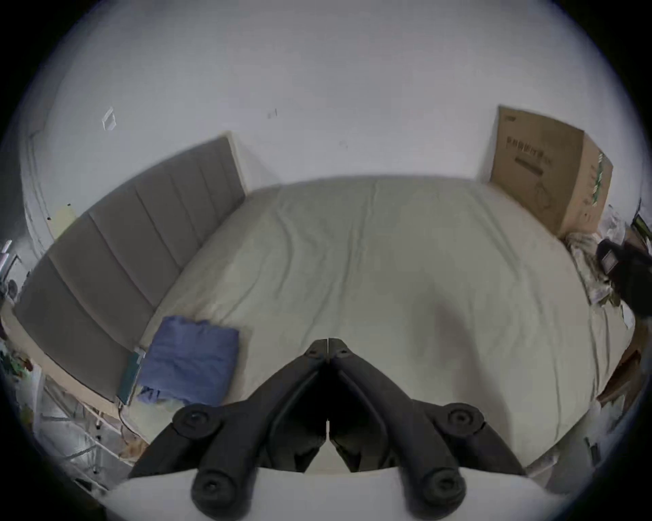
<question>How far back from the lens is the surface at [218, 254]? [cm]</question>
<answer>56.5</answer>
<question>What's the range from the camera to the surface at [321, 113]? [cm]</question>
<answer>76.0</answer>
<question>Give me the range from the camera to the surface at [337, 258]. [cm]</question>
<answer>47.4</answer>
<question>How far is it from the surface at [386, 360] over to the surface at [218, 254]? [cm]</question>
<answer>56.0</answer>
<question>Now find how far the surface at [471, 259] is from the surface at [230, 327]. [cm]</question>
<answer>59.2</answer>
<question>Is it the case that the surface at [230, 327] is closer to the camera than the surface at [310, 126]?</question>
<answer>Yes.</answer>
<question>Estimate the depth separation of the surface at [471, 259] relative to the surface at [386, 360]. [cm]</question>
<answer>13.3</answer>
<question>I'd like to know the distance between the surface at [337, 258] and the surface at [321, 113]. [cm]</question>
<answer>77.1</answer>
